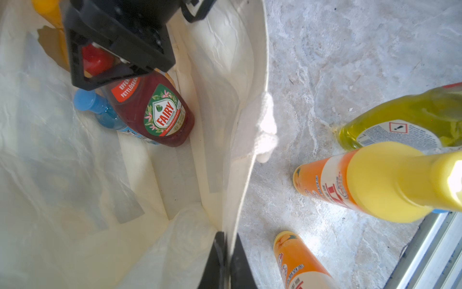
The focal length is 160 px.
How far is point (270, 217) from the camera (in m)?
0.304
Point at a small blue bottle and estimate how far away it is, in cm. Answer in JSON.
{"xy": [90, 101], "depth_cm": 20.6}
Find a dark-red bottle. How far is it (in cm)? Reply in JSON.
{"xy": [146, 101], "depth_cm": 21.0}
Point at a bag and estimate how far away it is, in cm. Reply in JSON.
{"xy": [159, 197], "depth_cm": 32.8}
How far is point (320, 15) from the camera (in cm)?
34.1
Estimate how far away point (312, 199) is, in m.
0.298
